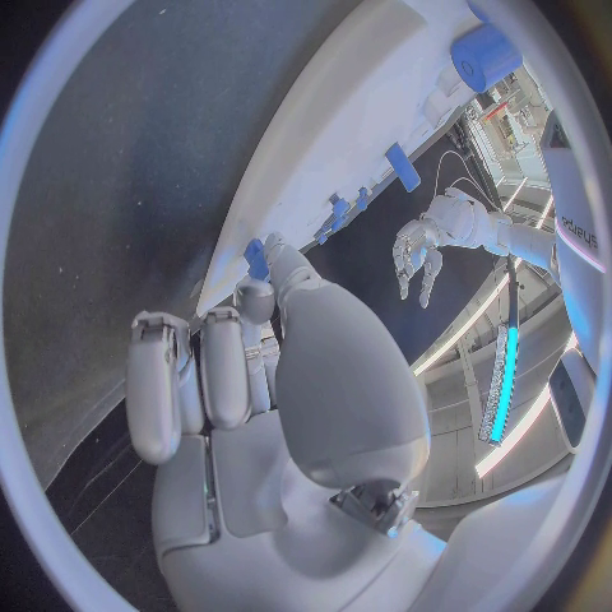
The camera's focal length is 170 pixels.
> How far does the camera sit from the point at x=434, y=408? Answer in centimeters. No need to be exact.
243 cm
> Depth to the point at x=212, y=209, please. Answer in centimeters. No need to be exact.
7 cm
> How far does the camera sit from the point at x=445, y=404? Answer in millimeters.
2248 mm
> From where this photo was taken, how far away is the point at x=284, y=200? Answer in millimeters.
77 mm
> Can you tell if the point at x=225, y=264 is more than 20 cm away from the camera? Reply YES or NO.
NO
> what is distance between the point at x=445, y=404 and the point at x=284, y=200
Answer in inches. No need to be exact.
146 in
